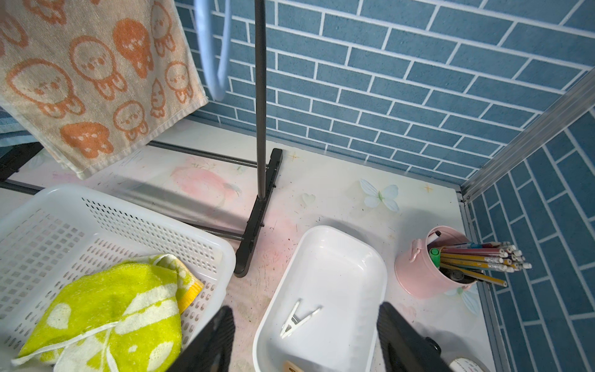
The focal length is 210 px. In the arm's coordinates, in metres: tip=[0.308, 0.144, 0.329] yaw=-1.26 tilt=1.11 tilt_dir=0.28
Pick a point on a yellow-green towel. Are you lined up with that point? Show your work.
Yellow-green towel: pixel (108, 326)
Spot straight below the gripper: (285, 348)
Error right in the picture ≈ -0.258 m
Error up in the picture ≈ 0.018 m
Picture right, in the arm's axes = (cos(yaw), sin(yaw)) = (cos(-1.26), sin(-1.26)) = (0.306, -0.952)
Picture up, in the arm's axes = (-sin(yaw), cos(yaw)) = (0.952, 0.306)
Move = error right × picture right + error up × picture up = -0.258 × (0.306, -0.952) + 0.018 × (0.952, 0.306) = (-0.062, 0.251) m
Target = tip + move = (0.308, 0.144) + (-0.062, 0.251) = (0.246, 0.395) m
Distance to move = √((-0.062)² + 0.251²) = 0.259 m
Lined up (within 0.02 m)? 0.259 ≥ 0.02, so no
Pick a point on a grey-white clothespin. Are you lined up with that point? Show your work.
Grey-white clothespin: pixel (290, 326)
Spot straight below the gripper: (285, 348)
Error right in the picture ≈ 0.005 m
Error up in the picture ≈ 0.029 m
Picture right, in the arm's axes = (cos(yaw), sin(yaw)) = (cos(-1.26), sin(-1.26)) = (0.306, -0.952)
Picture up, in the arm's axes = (-sin(yaw), cos(yaw)) = (0.952, 0.306)
Move = error right × picture right + error up × picture up = 0.005 × (0.306, -0.952) + 0.029 × (0.952, 0.306) = (0.029, 0.004) m
Target = tip + move = (0.308, 0.144) + (0.029, 0.004) = (0.337, 0.148) m
Distance to move = √(0.029² + 0.004²) = 0.029 m
Lined up (within 0.02 m)? 0.029 ≥ 0.02, so no
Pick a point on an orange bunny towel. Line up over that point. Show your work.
Orange bunny towel: pixel (100, 81)
Spot straight below the gripper: (285, 348)
Error right in the picture ≈ -0.271 m
Error up in the picture ≈ 0.259 m
Picture right, in the arm's axes = (cos(yaw), sin(yaw)) = (cos(-1.26), sin(-1.26)) = (0.306, -0.952)
Picture up, in the arm's axes = (-sin(yaw), cos(yaw)) = (0.952, 0.306)
Move = error right × picture right + error up × picture up = -0.271 × (0.306, -0.952) + 0.259 × (0.952, 0.306) = (0.164, 0.337) m
Target = tip + move = (0.308, 0.144) + (0.164, 0.337) = (0.472, 0.481) m
Distance to move = √(0.164² + 0.337²) = 0.375 m
Lined up before moving (within 0.02 m)? 0.375 ≥ 0.02, so no
